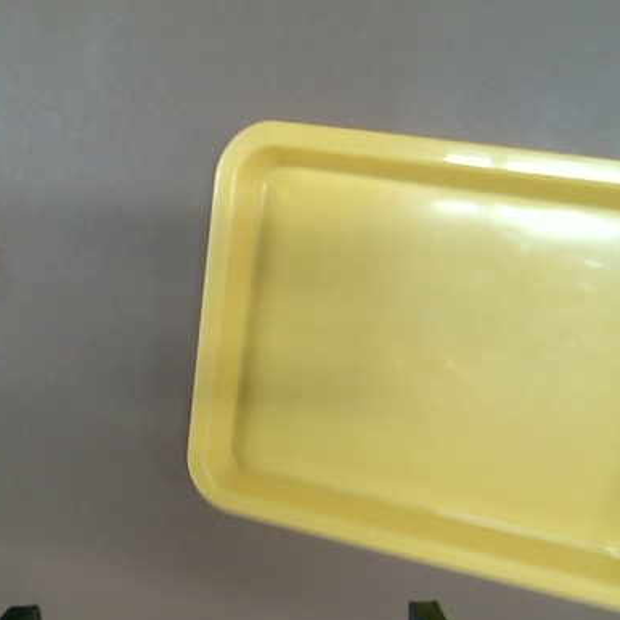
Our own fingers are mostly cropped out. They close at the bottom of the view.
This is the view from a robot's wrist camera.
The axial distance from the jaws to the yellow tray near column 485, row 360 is 9.5 in.
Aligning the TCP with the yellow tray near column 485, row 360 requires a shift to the right.
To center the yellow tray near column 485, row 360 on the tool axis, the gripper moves 6.1 in to the right and 2.0 in up.
